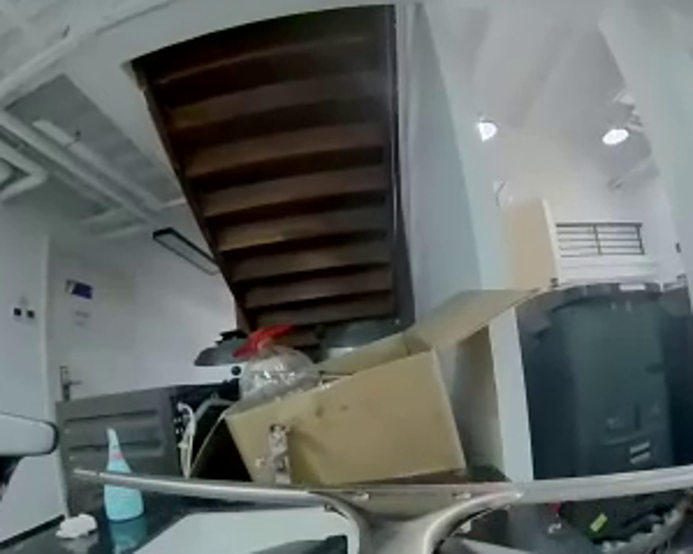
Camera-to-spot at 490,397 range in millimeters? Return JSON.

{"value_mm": 976}

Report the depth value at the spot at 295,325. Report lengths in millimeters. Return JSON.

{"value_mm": 2808}

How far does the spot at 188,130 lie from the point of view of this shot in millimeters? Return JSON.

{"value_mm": 1858}

